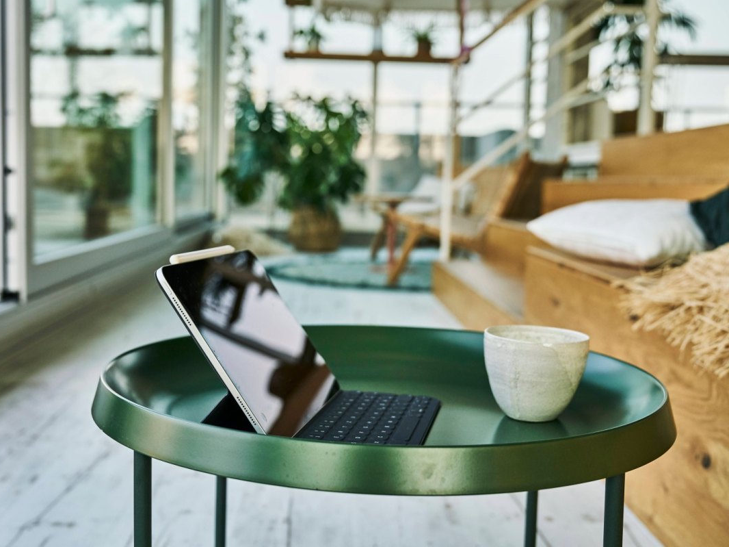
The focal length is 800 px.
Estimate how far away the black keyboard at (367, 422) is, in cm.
75.4
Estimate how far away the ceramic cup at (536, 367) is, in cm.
76.4
